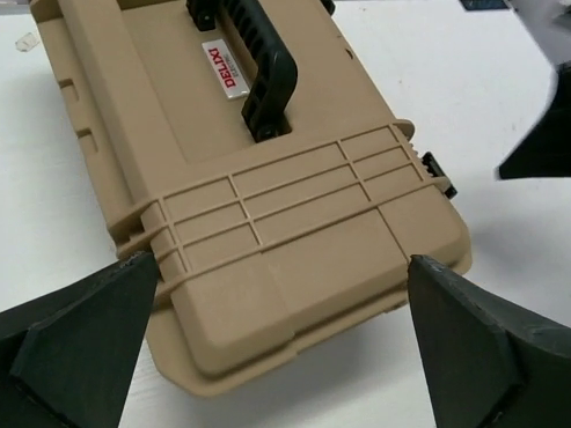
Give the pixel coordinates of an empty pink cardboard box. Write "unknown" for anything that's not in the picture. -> unknown
At which pixel can you see the lid, and how far away, in centimetres? Write "unknown" for anything that's not in the picture. -> column 283, row 266, 28.3 centimeters
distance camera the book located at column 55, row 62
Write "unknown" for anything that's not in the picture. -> unknown
